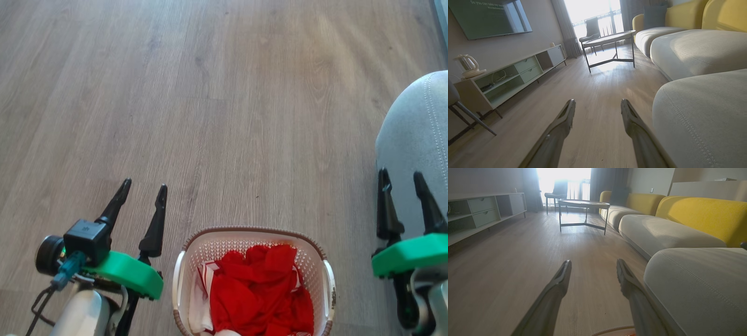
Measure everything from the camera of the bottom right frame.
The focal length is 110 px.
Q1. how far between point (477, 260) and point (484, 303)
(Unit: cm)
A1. 57.5

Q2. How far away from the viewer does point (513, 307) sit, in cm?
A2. 63.3

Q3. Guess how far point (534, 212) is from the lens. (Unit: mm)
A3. 2973

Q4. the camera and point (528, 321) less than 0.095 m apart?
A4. Yep.

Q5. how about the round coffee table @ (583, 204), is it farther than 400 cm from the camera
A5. Nope.

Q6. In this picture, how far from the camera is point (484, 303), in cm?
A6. 63.3

